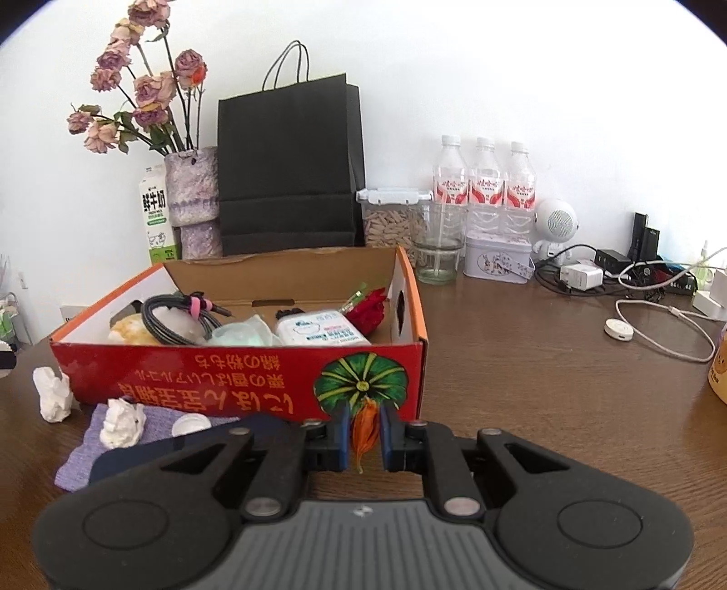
When you look at this picture and think about how far things are from the camera, which would you say is nearer, the white round speaker near <557, 224> or the milk carton near <157, 218>?
Answer: The white round speaker.
The crumpled white tissue near <123, 422> and the purple vase near <193, 199>: how much farther off is the second one? I need it in meters.
Answer: 0.359 m.
how far apart the crumpled white tissue near <123, 422> and the purple vase near <193, 199>
I need it in meters.
Answer: 0.495 m.
please estimate depth for the spot at pixel <216, 416>
I need it in meters.
Answer: 0.228 m.
Check whether the distance from the camera to the thin orange dried petal near <366, 429> exceeds 0.23 m.
Answer: No.
